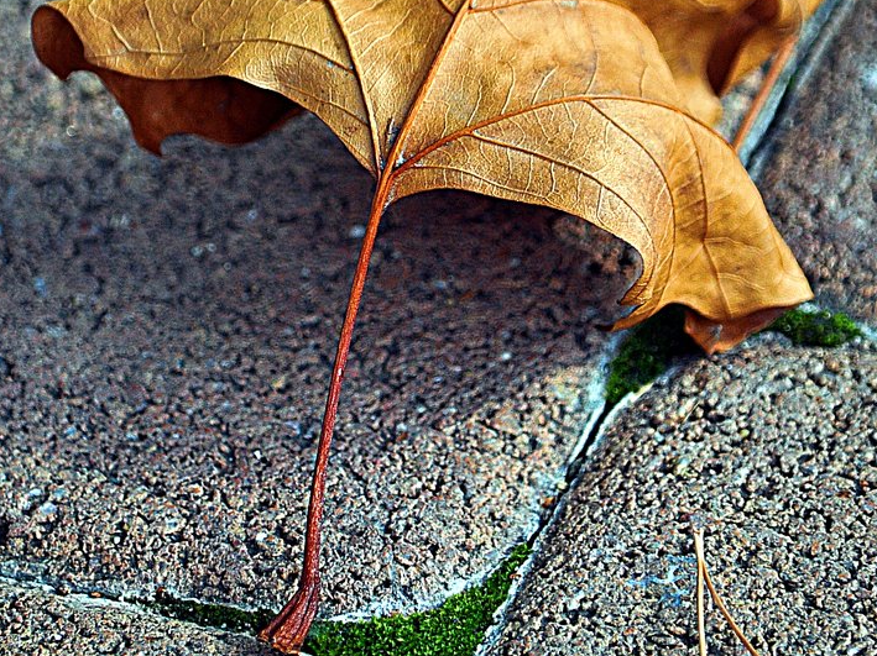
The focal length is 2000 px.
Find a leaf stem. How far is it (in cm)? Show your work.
Position in the image: (307, 587)
Opposite edges: (285, 650), (382, 174)
Apparent span = √((382 − 285)² + (650 − 174)²) = 486 px
Actual span ≈ 6.1 cm
Depth = focal length × actual span ÷ apparent span = 2000 × 6.1 ÷ 486 = 25.1 cm
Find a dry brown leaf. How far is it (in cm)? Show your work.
Position in the image: (495, 82)
Opposite edges: (32, 35), (715, 105)
Apparent span = √((715 − 32)² + (105 − 35)²) = 687 px
Actual span ≈ 9.3 cm
Depth = focal length × actual span ÷ apparent span = 2000 × 9.3 ÷ 687 = 27.1 cm
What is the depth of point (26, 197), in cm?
30.6
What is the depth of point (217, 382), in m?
0.283
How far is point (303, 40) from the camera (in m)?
0.265
